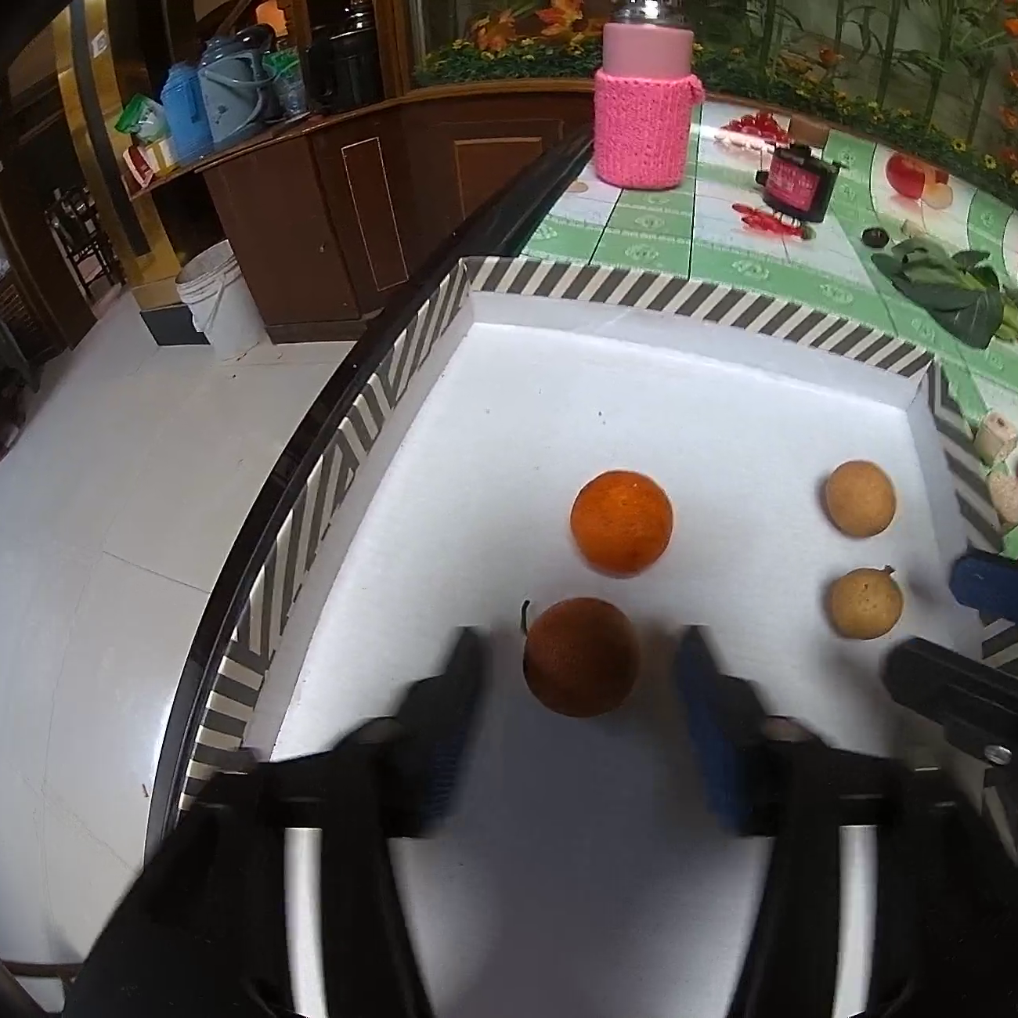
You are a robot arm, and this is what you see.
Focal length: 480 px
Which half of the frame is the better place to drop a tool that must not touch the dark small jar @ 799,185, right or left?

Left.

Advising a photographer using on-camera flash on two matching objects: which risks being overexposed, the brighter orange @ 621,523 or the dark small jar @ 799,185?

The brighter orange.

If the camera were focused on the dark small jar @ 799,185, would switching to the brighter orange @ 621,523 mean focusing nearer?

Yes.

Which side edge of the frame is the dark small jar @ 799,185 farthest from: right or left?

Left.

